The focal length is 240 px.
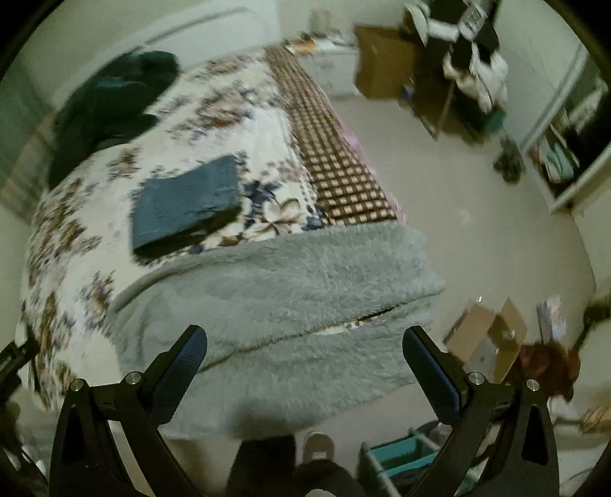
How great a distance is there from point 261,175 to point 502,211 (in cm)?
162.5

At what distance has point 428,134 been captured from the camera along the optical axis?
4.718 ft

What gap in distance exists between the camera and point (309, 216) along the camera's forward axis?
62.4 cm

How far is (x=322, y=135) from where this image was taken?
719 mm

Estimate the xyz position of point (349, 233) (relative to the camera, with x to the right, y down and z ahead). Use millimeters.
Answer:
(112, -75, 587)

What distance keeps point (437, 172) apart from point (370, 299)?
1260mm

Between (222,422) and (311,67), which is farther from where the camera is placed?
(311,67)

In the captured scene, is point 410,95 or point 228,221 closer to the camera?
point 228,221

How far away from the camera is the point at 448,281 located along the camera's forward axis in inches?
42.02

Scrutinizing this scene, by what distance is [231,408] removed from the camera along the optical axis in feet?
1.62

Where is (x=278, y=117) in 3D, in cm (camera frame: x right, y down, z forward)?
(-9.7, -55.1, 76.8)

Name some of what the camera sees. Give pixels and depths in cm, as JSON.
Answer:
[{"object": "blanket", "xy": [290, 283], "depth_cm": 57.9}, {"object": "pants", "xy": [186, 200], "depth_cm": 60.2}]

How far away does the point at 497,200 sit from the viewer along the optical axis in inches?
48.55

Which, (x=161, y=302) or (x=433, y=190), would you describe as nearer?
(x=161, y=302)

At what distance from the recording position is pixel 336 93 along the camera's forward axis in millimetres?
1429

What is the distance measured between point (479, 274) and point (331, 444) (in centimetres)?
117.6

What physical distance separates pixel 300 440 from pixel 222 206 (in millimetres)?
1029

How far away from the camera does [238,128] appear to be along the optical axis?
75.5 centimetres
